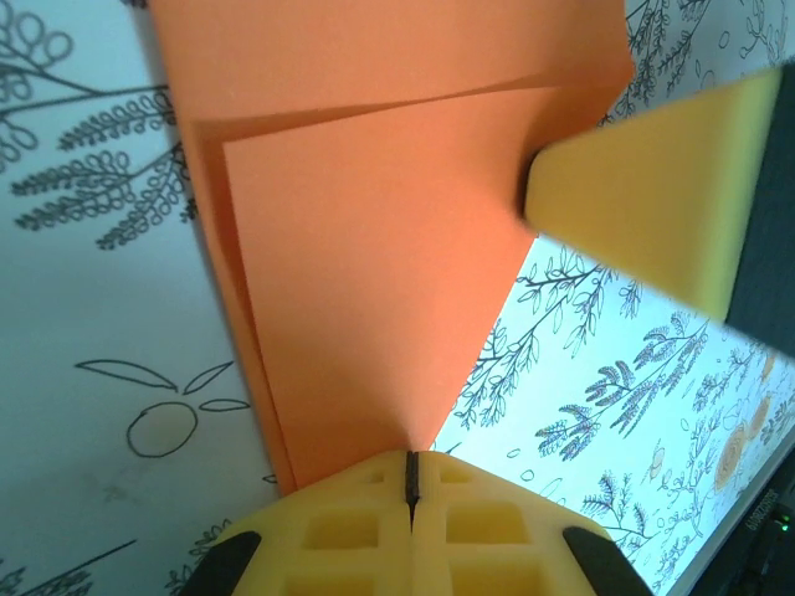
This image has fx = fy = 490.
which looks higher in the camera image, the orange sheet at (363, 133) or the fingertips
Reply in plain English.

In the camera image, the orange sheet at (363, 133) appears higher than the fingertips.

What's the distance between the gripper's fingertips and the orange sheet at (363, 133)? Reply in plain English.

From the end effector fingertips to the orange sheet at (363, 133) it is 6 cm.

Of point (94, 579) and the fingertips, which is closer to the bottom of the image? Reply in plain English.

Point (94, 579) is nearer the bottom of the image than the fingertips.

